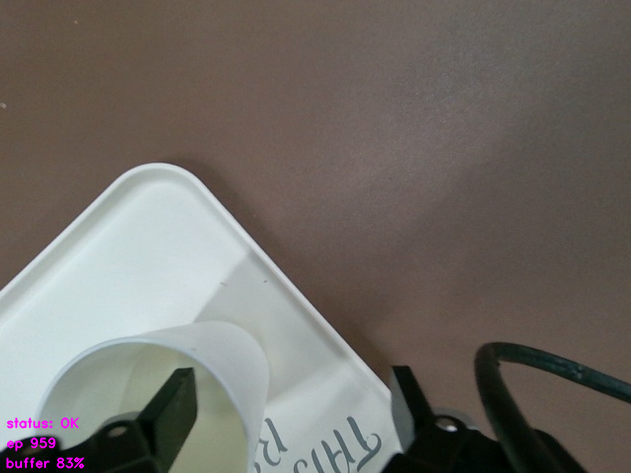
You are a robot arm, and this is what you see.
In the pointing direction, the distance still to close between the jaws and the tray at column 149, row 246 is 5.3 cm.
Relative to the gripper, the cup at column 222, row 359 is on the left.
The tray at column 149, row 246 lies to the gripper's left.
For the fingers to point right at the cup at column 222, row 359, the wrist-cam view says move up.
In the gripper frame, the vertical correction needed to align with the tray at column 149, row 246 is 4.9 cm up.
